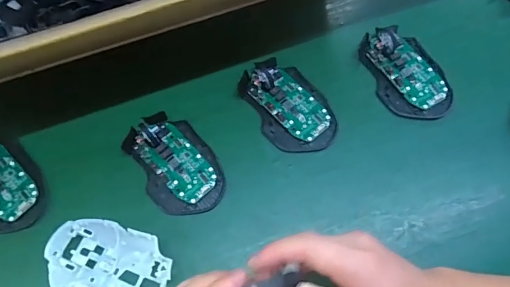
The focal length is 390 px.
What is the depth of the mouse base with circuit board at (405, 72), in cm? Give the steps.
Edges: (365, 33), (440, 118)
Actual size ≈ 12.2 cm
Size in pixels = √((440 - 365)² + (118 - 33)²) = 113 px
Depth = focal length · actual size / size in pixels = 390 · 12.2 / 113 = 42.1 cm
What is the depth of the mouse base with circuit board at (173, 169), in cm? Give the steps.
Edges: (148, 116), (203, 212)
Actual size ≈ 11.2 cm
Size in pixels = √((203 - 148)² + (212 - 116)²) = 111 px
Depth = focal length · actual size / size in pixels = 390 · 11.2 / 111 = 39.4 cm
